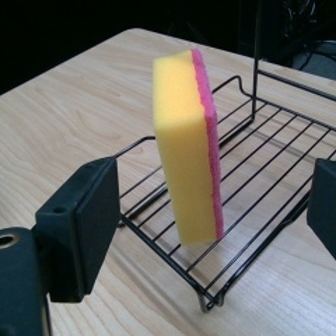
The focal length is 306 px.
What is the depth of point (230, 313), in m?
0.213
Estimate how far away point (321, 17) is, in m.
1.649
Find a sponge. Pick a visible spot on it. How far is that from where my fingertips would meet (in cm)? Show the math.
Where the fingertips would meet: pixel (213, 185), depth ~ 11.2 cm
Sponge: pixel (184, 147), depth ~ 14.6 cm
Forward = object depth - fingertip depth = 14.6 - 11.2 = 3.4 cm
Right of the fingertips ~ -1.2 cm
Down from the fingertips ~ -1.6 cm
Distance = sqrt(forward**2 + right**2 + down**2) = sqrt(3.4**2 + (-1.2)**2 + (-1.6)**2) = 3.9 cm
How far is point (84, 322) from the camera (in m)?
0.222
